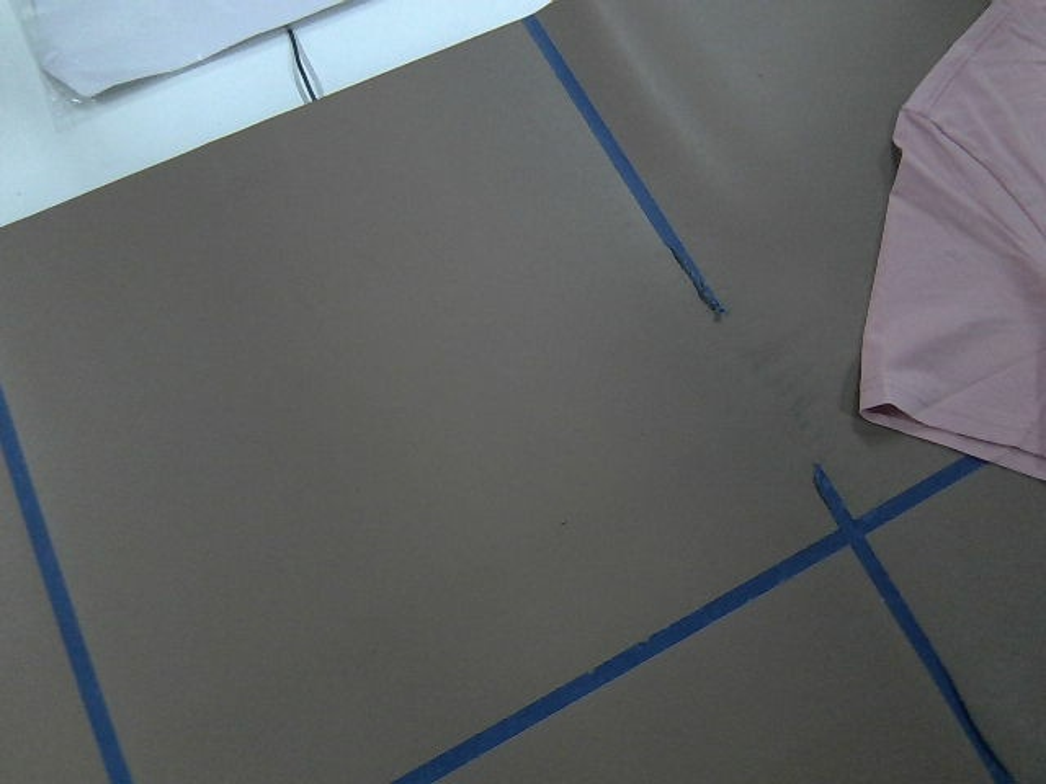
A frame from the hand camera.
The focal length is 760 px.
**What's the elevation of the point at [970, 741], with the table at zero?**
Roughly 0.0 inches.

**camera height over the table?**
Roughly 16.8 inches.

